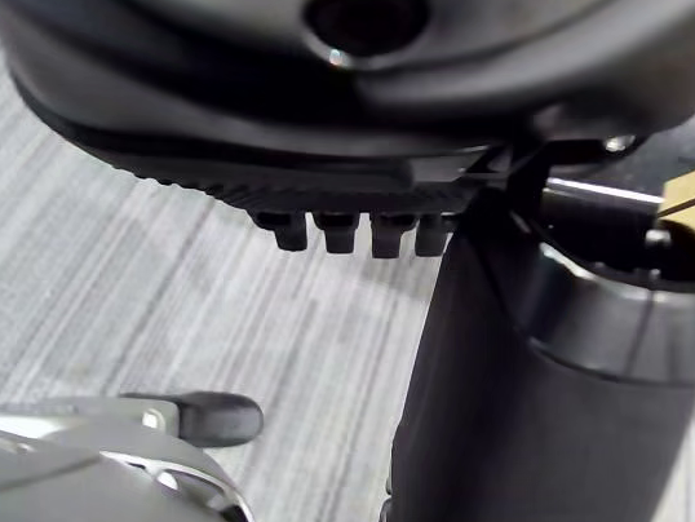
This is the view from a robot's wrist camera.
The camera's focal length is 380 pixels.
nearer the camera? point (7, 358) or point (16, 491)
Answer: Point (16, 491)
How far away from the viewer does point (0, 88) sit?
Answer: 561 millimeters
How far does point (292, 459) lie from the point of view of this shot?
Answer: 541 millimeters
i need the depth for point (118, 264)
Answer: 545 millimeters
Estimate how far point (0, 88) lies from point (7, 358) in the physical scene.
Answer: 373 millimeters
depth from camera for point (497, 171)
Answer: 61 millimeters
